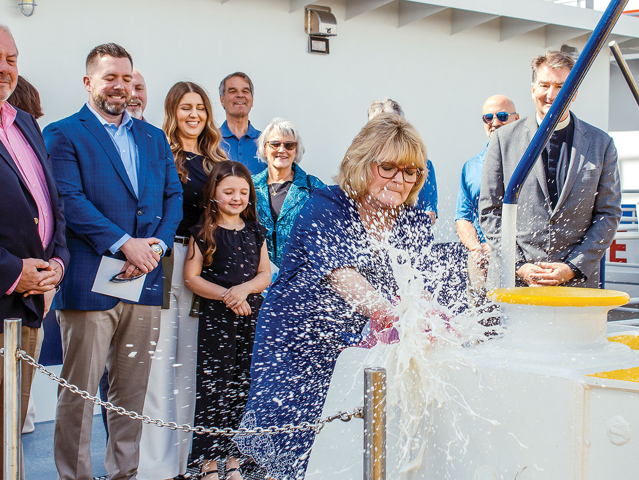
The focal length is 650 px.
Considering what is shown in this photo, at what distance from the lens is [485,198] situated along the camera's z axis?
3469 mm

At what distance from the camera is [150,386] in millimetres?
3852

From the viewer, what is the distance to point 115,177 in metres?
3.48

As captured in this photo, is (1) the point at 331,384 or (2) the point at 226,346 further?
(2) the point at 226,346

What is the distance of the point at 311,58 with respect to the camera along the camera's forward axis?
6332mm

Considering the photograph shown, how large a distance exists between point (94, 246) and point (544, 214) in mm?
2293

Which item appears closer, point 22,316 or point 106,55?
point 22,316

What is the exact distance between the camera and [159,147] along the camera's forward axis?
376 cm

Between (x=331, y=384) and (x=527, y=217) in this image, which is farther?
(x=527, y=217)

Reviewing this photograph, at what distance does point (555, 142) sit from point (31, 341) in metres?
2.76

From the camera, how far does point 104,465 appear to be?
3.95 m

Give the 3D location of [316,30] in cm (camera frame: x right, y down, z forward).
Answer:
(-3, -200, 625)

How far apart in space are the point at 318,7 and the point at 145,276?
12.5ft

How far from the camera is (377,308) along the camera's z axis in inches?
86.9

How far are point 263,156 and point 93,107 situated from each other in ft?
4.19

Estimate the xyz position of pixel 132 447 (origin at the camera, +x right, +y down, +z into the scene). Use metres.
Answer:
(-1.00, 1.11, 3.48)

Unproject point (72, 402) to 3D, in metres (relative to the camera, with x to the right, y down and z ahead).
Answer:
(-1.25, 0.82, 3.27)

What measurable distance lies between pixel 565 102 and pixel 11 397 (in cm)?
217

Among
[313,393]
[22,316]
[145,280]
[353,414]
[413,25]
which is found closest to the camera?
[353,414]

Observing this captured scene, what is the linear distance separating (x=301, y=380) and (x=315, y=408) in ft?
0.37

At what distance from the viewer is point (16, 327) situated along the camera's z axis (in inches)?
95.8

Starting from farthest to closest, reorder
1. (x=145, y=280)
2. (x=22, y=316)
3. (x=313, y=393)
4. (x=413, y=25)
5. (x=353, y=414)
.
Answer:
(x=413, y=25) → (x=145, y=280) → (x=22, y=316) → (x=313, y=393) → (x=353, y=414)

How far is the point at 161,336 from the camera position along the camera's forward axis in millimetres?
3805
